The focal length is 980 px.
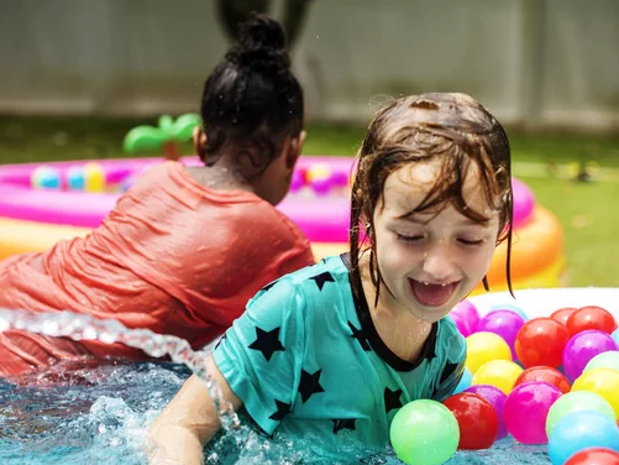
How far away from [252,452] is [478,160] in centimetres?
72

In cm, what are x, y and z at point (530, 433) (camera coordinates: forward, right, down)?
(227, 51, 47)

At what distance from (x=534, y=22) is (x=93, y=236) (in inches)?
424

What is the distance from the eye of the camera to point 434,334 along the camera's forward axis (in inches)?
81.2

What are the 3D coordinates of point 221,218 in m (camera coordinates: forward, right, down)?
(2.77, -0.25, -0.04)

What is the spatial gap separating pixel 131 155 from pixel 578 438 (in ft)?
26.4

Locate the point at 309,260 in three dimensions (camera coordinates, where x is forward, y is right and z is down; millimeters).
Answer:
(2888, 0, 82)

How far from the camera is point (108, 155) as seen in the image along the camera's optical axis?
9.66m

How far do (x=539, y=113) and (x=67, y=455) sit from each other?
37.8ft

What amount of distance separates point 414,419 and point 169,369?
0.94m

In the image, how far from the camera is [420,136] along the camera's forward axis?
175cm

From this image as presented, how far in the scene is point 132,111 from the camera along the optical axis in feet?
44.7

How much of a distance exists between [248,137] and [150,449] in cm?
130

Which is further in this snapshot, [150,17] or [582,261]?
[150,17]

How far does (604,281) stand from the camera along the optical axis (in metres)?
5.08

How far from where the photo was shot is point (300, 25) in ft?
41.4

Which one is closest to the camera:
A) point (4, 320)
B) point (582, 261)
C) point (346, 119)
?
point (4, 320)

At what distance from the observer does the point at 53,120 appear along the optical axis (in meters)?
12.6

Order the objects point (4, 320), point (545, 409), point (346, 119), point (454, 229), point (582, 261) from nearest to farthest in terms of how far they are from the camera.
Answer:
point (454, 229) → point (545, 409) → point (4, 320) → point (582, 261) → point (346, 119)

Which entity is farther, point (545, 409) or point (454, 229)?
point (545, 409)

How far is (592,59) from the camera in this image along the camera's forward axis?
1283 centimetres

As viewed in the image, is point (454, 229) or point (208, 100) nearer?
point (454, 229)

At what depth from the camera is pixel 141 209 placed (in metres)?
2.88
